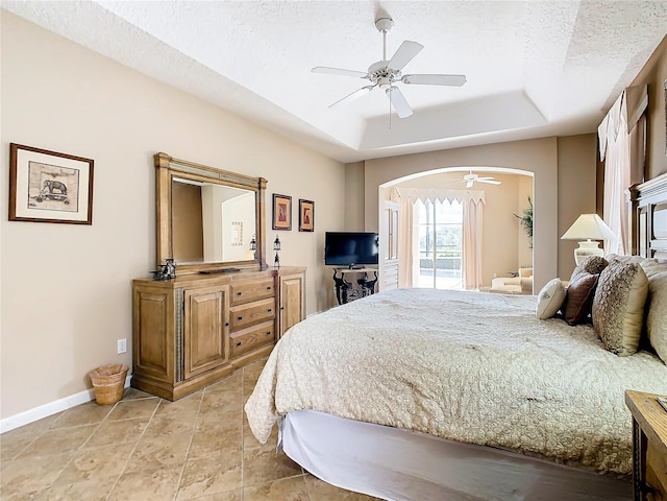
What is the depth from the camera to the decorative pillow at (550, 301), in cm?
194.5
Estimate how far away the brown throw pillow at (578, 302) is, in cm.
185.1
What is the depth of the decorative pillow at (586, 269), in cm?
202.5
